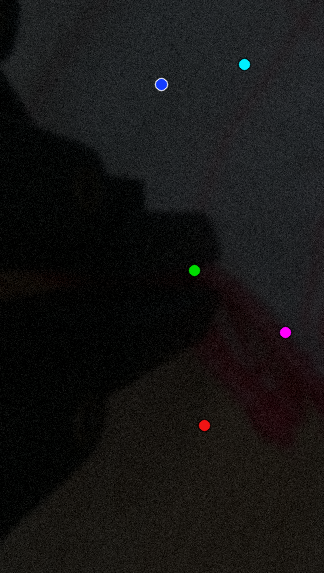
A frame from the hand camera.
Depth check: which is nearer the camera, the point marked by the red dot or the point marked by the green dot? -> The point marked by the green dot
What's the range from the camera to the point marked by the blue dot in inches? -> 4.4 in
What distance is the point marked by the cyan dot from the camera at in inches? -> 4.9 in
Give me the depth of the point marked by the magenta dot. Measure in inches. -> 4.2 in
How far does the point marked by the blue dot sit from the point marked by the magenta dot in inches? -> 2.3 in
